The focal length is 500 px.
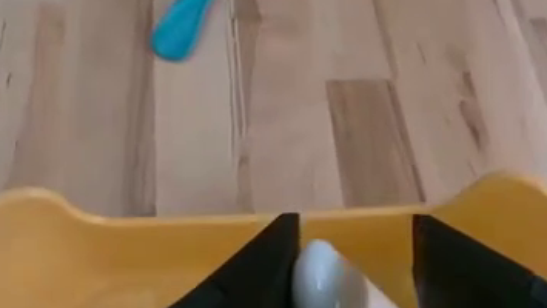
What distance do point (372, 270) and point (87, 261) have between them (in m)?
0.121

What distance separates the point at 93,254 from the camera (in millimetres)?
191

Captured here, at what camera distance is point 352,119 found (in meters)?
0.262

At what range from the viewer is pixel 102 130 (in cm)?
24.6

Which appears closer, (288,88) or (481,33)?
(288,88)

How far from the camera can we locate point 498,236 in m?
0.203

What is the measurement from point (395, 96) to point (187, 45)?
0.115m

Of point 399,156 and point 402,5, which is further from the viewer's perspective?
point 402,5

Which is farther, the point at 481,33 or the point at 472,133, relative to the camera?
the point at 481,33

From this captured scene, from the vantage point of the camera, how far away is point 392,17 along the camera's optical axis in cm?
29.2

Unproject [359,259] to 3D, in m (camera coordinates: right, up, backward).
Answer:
(0.039, -0.048, -0.223)

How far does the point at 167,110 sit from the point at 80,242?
9.1cm

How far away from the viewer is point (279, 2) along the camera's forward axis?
0.287 meters

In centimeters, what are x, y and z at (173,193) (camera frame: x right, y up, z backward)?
(-4.6, -1.8, -23.6)

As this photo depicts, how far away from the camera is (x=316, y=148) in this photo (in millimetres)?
253

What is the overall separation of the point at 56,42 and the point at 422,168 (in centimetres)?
19.9

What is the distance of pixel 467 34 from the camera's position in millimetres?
293

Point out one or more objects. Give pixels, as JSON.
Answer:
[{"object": "white-handled fork", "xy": [339, 297]}]
